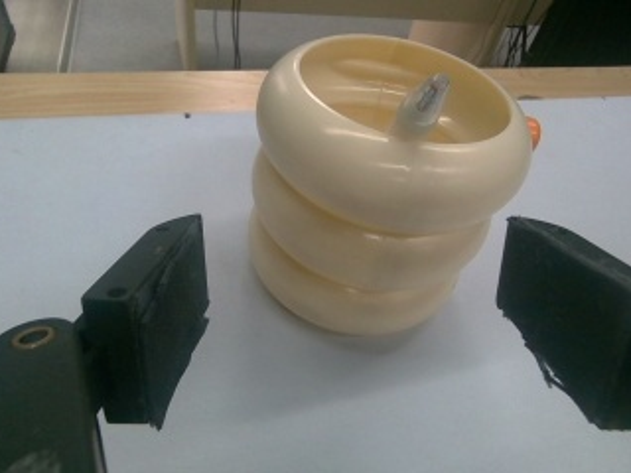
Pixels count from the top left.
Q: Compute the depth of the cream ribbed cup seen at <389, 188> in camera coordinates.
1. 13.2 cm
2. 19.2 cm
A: 1.
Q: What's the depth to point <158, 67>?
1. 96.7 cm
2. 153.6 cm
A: 2.
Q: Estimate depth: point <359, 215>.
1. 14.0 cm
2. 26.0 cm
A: 1.
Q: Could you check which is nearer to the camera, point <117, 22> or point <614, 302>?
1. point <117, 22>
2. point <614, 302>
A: 2.
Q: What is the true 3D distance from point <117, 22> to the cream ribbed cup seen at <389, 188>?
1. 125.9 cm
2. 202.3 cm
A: 2.
